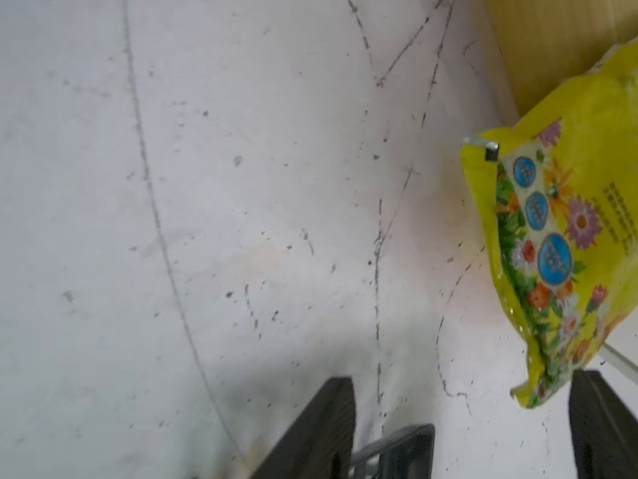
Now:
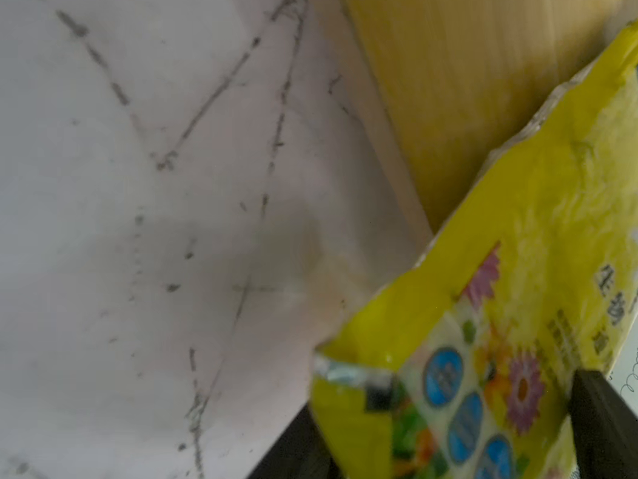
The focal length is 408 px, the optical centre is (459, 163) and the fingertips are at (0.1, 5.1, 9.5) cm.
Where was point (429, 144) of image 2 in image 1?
[524, 78]
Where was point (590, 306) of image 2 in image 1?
out of view
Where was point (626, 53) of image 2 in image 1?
out of view
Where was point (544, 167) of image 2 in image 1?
[596, 88]
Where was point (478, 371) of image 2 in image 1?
[545, 184]
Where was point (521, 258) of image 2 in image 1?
[577, 134]
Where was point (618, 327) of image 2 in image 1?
out of view
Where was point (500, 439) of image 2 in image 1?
[561, 239]
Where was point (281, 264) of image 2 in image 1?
[429, 160]
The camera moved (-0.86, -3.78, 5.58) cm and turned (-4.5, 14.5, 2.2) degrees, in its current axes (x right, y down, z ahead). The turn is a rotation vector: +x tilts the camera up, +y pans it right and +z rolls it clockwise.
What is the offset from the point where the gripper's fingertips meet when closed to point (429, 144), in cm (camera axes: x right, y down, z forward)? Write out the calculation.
Match in image 1: (524, 78)
Lens distortion: small, but non-square pixels can throw off triangulation
Depth ≈ 8.5 cm
Right of the camera = (x - centre x) × depth / focal length = (429 - 459) × 8.5 / 408 = -0.6 cm
Down from the camera = (y - centre y) × depth / focal length = (144 - 163) × 8.5 / 408 = -0.4 cm
Offset = (right, down, depth) - fingertips = (-0.6, -0.4, 8.5) - (0.1, 5.1, 9.5) = (-0.7, -5.5, -1.0) cm
Between the fingers? no
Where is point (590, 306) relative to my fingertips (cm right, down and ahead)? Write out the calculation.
Match in image 1: out of view, so can't triangulate
Depth ≈ 9.8 cm
Right of the camera ≈ 3.2 cm
Down from the camera ≈ 3.2 cm
Offset = (right, down, depth) - fingertips = (3.2, 3.2, 9.8) - (0.1, 5.1, 9.5) = (3.1, -1.9, 0.3) cm
Between the fingers? maybe
